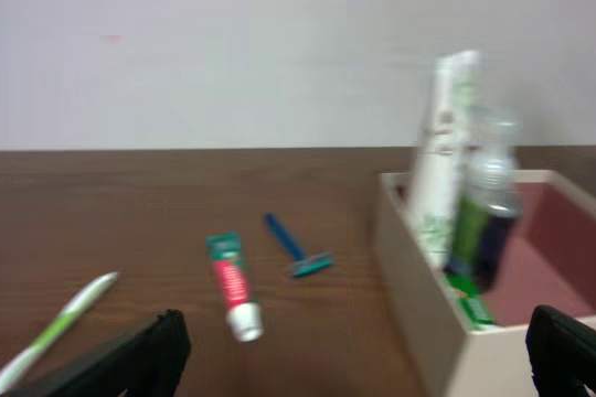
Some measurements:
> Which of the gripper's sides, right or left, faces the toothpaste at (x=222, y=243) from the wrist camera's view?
left
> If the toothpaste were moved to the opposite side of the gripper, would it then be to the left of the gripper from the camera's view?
no
